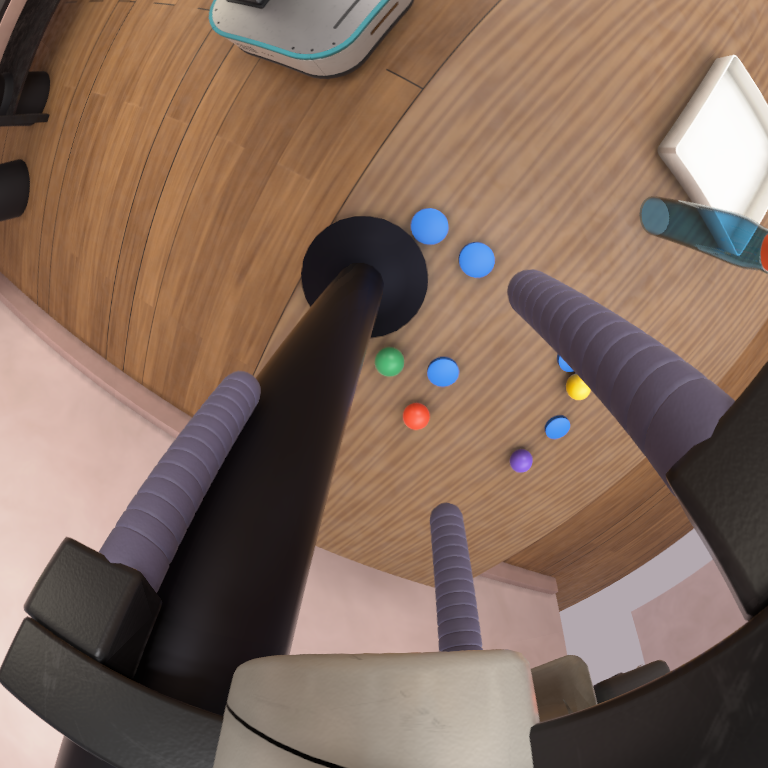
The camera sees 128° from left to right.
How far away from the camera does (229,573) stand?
0.247ft

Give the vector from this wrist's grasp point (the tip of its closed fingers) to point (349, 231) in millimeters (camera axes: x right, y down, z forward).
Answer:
(-48, -187, 232)

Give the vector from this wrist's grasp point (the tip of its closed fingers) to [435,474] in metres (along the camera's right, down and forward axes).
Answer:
(0.083, 0.150, 0.446)

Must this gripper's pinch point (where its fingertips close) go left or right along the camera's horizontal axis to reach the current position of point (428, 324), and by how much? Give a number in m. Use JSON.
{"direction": "right", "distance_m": 0.050}

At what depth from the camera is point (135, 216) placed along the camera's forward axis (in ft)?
3.43

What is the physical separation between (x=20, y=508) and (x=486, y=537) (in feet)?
5.50

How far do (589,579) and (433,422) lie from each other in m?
2.94

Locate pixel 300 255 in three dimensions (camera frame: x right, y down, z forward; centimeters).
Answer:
(-29.4, -45.3, 112.8)

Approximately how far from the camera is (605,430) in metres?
0.51

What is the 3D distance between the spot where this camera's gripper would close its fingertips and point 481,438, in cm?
43.0

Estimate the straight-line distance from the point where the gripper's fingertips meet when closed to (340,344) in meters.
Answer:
0.08

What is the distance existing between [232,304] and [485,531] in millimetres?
1180

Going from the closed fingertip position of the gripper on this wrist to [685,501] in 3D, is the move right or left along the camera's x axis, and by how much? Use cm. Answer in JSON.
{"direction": "right", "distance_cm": 2.8}

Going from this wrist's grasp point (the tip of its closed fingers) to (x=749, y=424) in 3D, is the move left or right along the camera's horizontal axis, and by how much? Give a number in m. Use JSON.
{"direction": "right", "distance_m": 0.036}

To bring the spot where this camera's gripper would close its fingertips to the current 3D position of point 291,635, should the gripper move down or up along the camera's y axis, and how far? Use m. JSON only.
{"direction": "down", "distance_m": 0.069}

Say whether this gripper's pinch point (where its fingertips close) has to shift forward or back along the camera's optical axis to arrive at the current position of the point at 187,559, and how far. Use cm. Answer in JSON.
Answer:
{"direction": "back", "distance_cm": 6.7}

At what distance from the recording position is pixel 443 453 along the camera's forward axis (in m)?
0.56

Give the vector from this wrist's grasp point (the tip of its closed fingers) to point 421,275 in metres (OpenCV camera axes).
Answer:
(0.037, -0.140, 0.257)

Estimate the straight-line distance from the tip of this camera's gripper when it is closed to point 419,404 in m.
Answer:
0.35

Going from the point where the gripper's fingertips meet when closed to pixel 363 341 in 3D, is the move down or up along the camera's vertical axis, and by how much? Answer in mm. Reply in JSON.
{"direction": "up", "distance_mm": 39}
